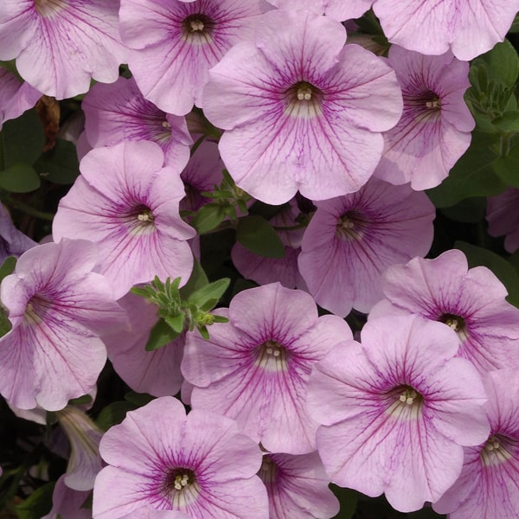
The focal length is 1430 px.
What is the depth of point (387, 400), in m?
0.47
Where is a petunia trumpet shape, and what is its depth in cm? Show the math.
Pixel: (300, 109)
Edges: (255, 33), (350, 192)
Size in pixels = √((350 − 255)² + (192 − 33)²) = 185 px
Physical size ≈ 6.1 cm
Depth = focal length × physical size ÷ size in pixels = 1430 × 6.1 ÷ 185 = 47.2 cm
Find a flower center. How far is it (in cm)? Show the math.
Pixel: (404, 402)
Edges: (386, 398), (422, 406)
Size in pixels = √((422 − 386)² + (406 − 398)²) = 37 px
Physical size ≈ 1.2 cm
Depth = focal length × physical size ÷ size in pixels = 1430 × 1.2 ÷ 37 = 46.4 cm
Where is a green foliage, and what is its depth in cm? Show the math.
Pixel: (259, 237)
Edges: (239, 221), (284, 256)
Size in pixels = √((284 − 239)² + (256 − 221)²) = 57 px
Physical size ≈ 2.0 cm
Depth = focal length × physical size ÷ size in pixels = 1430 × 2.0 ÷ 57 = 50.2 cm
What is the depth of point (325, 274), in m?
0.50
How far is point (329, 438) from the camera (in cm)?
46.1
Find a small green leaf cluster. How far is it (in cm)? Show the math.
Pixel: (182, 309)
Edges: (152, 328), (227, 288)
Size in pixels = √((227 − 152)² + (328 − 288)²) = 85 px
Physical size ≈ 2.8 cm
Depth = focal length × physical size ÷ size in pixels = 1430 × 2.8 ÷ 85 = 47.1 cm
